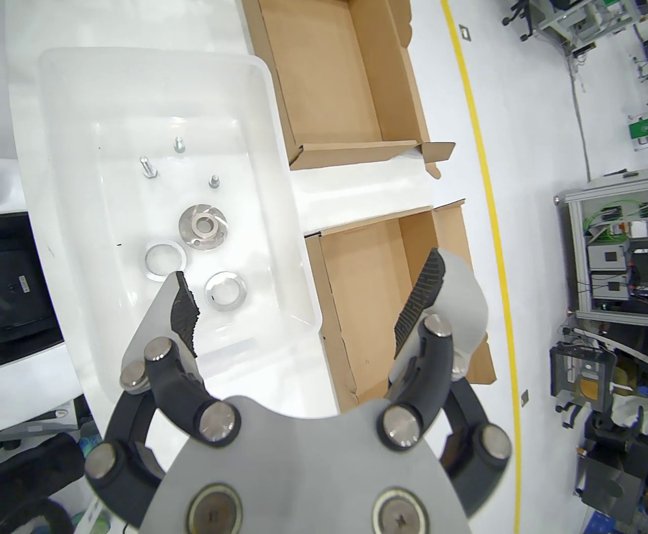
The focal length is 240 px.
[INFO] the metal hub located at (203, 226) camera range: 31 centimeters
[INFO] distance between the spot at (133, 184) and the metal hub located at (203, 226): 9 centimeters
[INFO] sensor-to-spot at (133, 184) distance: 28 centimeters
